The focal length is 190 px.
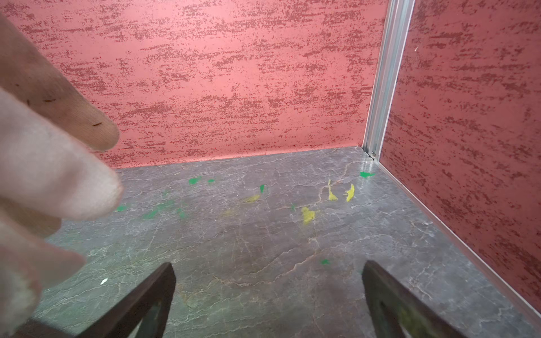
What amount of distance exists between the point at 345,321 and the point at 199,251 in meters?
0.190

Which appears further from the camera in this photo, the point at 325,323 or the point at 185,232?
the point at 185,232

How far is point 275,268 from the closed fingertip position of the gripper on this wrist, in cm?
15.7

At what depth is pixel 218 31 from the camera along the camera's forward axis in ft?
1.228

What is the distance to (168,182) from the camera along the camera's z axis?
0.412 m

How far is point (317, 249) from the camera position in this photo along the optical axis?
252mm

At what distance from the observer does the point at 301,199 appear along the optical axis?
0.334 metres

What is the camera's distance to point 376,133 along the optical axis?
47.2cm

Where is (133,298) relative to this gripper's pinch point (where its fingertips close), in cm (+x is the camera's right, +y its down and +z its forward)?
(-5.1, -0.4, -2.4)

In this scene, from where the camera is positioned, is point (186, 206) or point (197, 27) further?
point (197, 27)

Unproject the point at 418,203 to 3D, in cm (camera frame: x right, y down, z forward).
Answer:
(28.4, 6.6, 35.5)

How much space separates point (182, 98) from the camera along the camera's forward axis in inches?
17.00

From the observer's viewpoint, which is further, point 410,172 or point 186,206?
point 410,172

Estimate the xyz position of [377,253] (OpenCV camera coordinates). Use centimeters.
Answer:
(14.0, 10.4, 24.1)

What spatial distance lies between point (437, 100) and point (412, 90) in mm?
59

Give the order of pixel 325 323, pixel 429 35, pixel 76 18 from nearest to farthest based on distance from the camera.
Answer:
pixel 325 323, pixel 429 35, pixel 76 18

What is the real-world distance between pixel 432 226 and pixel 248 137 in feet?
1.261

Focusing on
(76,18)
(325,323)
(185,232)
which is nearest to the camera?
(325,323)

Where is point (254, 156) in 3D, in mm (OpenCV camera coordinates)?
(-31, -21, 474)

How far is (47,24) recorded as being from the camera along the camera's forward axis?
0.359m

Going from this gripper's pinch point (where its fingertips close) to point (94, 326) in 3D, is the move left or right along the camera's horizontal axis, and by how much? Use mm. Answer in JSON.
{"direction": "left", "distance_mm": 56}

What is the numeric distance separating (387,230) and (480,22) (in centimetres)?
28.5

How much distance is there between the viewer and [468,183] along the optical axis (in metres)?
0.283

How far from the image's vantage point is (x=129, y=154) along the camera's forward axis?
0.497m

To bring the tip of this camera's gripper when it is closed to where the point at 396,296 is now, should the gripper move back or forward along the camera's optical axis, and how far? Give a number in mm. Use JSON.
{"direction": "back", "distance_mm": 24}

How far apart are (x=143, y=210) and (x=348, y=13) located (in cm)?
52.9

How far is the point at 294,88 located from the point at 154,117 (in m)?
0.337
